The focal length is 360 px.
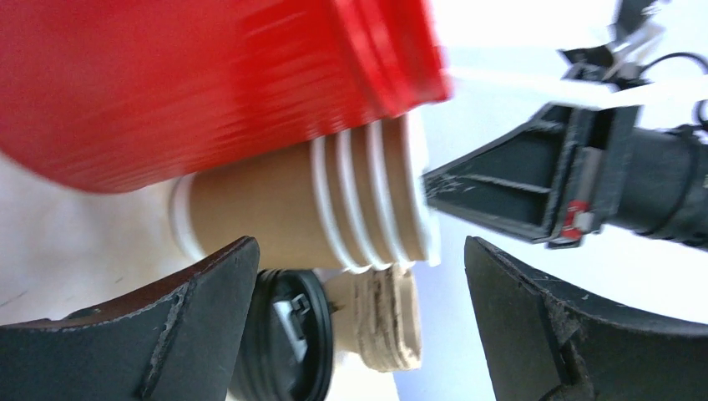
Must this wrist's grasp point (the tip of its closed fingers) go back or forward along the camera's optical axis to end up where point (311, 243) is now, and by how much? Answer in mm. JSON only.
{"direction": "forward", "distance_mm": 22}

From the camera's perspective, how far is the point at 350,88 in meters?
0.104

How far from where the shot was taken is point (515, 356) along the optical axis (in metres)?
0.100

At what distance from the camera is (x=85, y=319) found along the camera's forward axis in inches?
2.67

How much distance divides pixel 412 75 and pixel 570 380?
8.3 cm

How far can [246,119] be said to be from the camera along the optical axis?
0.384ft

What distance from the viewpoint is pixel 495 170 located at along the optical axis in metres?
0.214

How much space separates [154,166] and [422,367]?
1.837 ft

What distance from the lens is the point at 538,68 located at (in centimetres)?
45.2

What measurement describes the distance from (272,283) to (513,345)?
0.492 feet

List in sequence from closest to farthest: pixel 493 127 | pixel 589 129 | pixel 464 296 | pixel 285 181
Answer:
pixel 285 181, pixel 589 129, pixel 493 127, pixel 464 296

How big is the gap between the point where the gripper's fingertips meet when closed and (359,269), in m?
0.037

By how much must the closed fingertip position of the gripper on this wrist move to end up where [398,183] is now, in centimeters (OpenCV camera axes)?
(1.6, -2.7, 0.3)

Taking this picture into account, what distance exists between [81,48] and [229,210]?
10.1 cm

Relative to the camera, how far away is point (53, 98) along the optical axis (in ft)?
0.352

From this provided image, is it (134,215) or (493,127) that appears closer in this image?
(134,215)

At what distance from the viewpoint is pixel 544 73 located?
45.1cm

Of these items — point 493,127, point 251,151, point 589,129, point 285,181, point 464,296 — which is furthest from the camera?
point 464,296

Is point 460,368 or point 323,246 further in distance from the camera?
point 460,368

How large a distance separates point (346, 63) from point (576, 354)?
0.085m

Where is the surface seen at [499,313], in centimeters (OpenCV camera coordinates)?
(4.3, 3.5, 11.0)

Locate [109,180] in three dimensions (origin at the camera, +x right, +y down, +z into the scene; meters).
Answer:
(-0.101, -0.008, 0.144)

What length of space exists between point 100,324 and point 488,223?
0.630ft

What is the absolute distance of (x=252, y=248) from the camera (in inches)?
5.64

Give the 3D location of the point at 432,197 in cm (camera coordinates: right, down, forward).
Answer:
(4.4, -0.2, 21.9)

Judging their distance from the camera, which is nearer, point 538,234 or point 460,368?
point 538,234

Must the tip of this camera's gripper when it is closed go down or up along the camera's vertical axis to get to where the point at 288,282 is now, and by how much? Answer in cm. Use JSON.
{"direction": "down", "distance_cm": 3.6}
